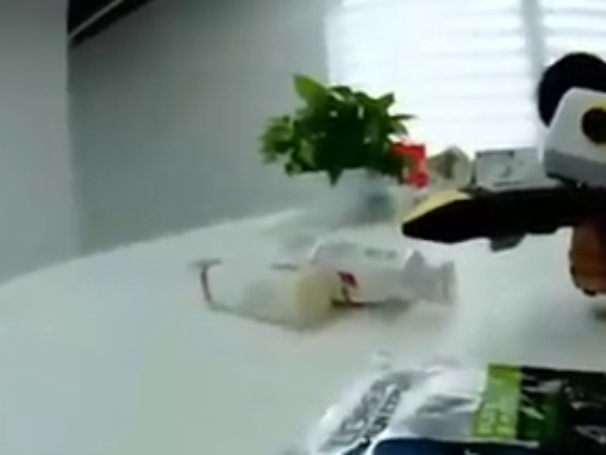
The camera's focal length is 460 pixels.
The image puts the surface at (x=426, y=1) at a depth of 2.4 meters.
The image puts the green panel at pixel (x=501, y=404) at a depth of 0.2 meters.
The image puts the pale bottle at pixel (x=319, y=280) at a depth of 0.3 meters.
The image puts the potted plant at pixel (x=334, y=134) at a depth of 1.0 meters.
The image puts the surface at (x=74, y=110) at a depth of 3.6 meters.
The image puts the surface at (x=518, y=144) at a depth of 2.2 meters.
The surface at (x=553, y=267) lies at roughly 0.5 meters from the camera.
